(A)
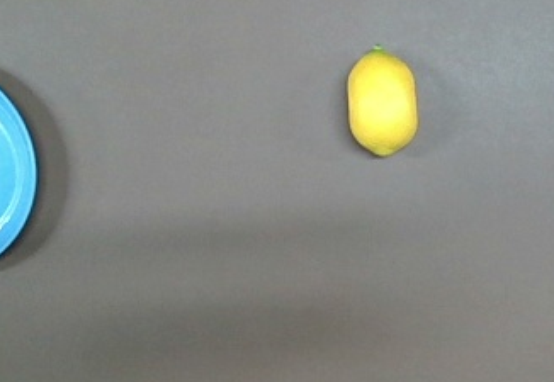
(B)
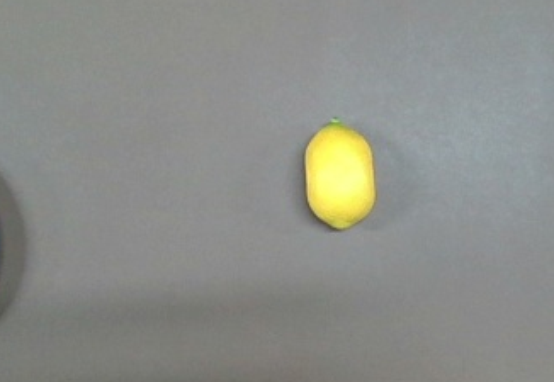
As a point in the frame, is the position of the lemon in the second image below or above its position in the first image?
below
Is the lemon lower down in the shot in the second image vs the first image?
yes
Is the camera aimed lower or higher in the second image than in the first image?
higher
